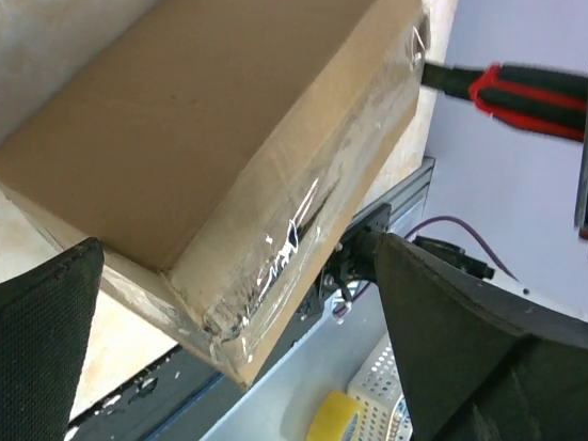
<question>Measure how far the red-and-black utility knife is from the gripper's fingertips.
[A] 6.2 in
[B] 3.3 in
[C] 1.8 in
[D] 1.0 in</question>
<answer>A</answer>
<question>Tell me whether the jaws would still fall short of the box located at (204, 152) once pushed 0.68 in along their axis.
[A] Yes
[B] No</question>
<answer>A</answer>
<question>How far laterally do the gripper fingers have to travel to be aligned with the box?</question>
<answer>left: 0.5 in</answer>
